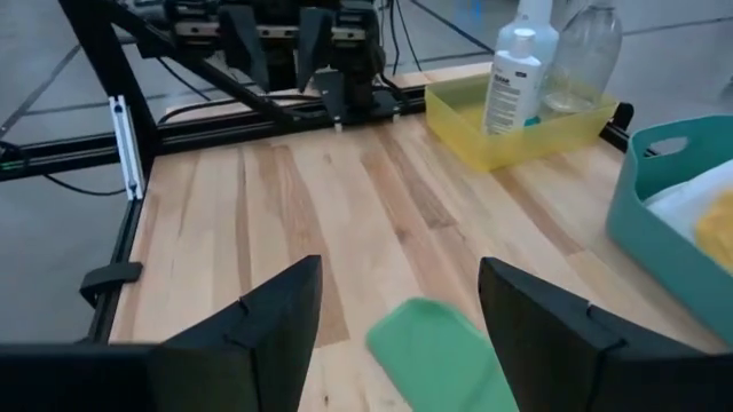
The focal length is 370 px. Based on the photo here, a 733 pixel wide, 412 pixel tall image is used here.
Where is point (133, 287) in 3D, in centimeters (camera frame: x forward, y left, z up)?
(41.3, 26.1, -8.8)

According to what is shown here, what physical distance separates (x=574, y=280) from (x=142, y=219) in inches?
21.42

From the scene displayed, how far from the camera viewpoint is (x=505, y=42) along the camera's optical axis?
1.626 ft

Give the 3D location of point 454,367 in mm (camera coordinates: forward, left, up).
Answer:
(339, -79, -146)

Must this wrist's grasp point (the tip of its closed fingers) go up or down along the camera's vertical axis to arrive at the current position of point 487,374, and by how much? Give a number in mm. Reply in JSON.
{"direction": "down", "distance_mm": 131}

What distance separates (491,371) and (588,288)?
0.508 ft

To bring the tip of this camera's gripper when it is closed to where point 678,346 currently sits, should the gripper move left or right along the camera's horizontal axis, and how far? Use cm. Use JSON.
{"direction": "right", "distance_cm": 4.0}

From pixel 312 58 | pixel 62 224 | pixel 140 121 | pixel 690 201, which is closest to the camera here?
pixel 312 58

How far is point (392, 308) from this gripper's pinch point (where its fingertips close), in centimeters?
29.2

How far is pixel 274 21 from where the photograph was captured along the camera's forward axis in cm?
33.2

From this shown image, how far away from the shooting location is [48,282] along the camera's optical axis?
1.370 metres

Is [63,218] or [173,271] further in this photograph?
[63,218]

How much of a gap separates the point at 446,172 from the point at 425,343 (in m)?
0.284

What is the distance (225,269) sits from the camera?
43.0 centimetres

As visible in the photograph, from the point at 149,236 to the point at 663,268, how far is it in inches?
23.46

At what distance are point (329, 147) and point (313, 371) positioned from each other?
37.8 centimetres

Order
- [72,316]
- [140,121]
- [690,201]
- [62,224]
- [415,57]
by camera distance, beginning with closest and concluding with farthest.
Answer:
[690,201]
[140,121]
[72,316]
[62,224]
[415,57]

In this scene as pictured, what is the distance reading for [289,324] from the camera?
75mm

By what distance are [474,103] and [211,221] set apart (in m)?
0.500

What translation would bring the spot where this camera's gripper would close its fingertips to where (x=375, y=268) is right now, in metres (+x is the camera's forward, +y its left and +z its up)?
(0.320, 0.002, -0.050)

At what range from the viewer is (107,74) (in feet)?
1.690

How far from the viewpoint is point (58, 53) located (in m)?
3.193

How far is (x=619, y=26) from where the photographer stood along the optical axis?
522mm

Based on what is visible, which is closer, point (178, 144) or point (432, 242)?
point (432, 242)

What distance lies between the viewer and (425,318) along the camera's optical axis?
0.377 metres

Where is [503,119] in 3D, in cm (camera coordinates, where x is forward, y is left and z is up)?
(54.1, -19.8, 13.0)

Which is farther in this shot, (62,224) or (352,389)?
(62,224)
